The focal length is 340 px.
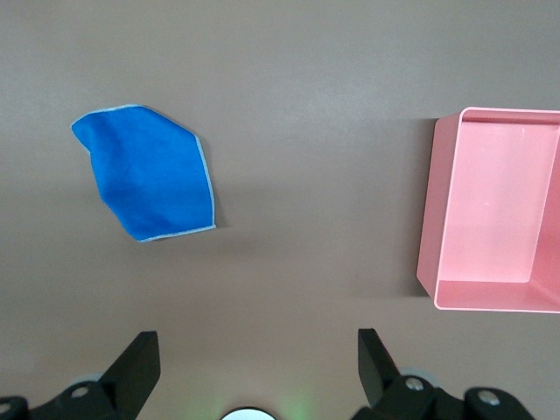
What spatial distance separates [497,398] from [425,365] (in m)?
0.694

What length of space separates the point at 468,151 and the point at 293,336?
478 mm

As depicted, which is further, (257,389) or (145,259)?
(257,389)

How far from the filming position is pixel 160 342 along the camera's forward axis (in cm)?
67.9

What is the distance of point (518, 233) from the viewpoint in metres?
0.631

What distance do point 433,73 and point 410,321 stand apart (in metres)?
0.464

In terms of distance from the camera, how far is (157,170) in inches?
23.90

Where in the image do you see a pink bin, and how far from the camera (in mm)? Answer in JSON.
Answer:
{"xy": [433, 210], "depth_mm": 580}

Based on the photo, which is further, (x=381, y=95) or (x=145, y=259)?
(x=145, y=259)

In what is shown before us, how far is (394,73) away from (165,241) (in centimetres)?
50.9

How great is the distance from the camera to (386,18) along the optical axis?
0.558 meters

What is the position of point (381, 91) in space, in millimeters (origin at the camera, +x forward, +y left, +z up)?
(581, -172, 207)

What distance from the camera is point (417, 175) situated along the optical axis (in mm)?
611

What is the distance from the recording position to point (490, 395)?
9.4 centimetres

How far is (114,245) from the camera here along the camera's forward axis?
639 millimetres

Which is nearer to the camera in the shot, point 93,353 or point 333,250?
point 333,250

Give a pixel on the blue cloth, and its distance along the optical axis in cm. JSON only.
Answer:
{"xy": [149, 173], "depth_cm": 60.8}

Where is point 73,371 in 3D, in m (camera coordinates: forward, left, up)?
(0.693, 0.430, -0.331)

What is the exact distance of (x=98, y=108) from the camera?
58.9 cm
